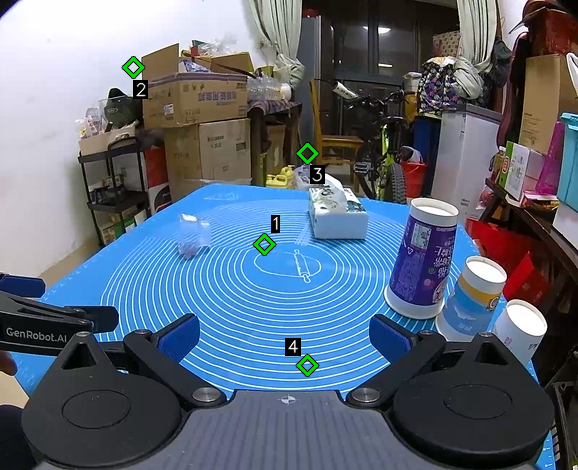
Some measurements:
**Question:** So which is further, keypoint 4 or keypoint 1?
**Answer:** Comparing keypoint 1 and keypoint 4, the more distant object is keypoint 1.

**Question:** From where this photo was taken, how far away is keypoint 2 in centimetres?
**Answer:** The distance between the camera and keypoint 2 comes out to 105.7 centimetres.

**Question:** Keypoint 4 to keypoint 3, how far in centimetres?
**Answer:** Straight-line distance, keypoint 4 to keypoint 3: 229.9 centimetres.

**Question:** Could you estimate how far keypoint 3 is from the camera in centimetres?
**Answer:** Along the camera's viewing axis, keypoint 3 is 230.5 centimetres out.

